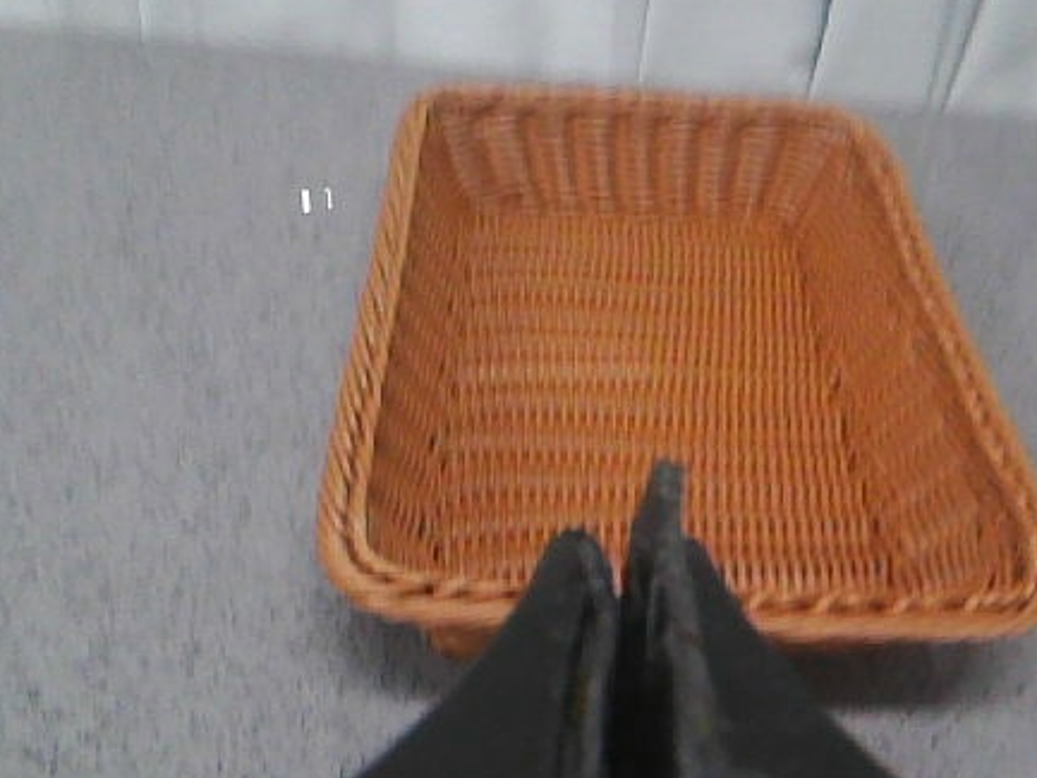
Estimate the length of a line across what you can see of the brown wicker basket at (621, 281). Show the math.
Real size ~ 24.3 cm
Edges: (345, 373), (974, 361)
Size in pixels = sqrt((974 - 345)**2 + (373 - 361)**2) = 629 px
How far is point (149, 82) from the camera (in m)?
0.703
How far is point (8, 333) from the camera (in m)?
0.516
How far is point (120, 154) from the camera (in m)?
0.636
